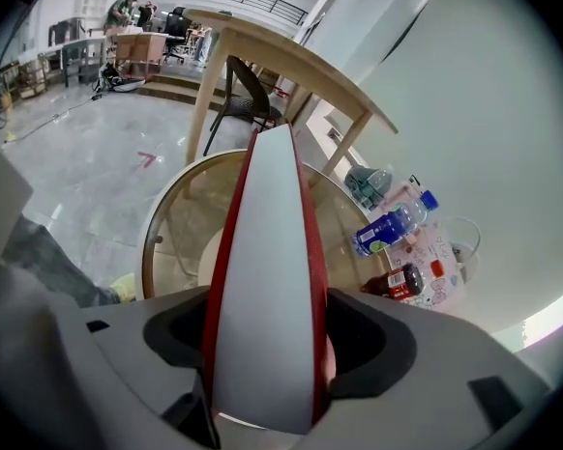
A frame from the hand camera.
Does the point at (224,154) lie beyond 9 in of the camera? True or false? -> True
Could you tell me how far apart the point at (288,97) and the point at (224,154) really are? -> I'd say 57.4 in.
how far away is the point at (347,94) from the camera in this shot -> That's 13.9 in.
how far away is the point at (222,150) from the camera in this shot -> Approximately 40.3 in.
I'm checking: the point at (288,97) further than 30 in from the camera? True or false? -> True
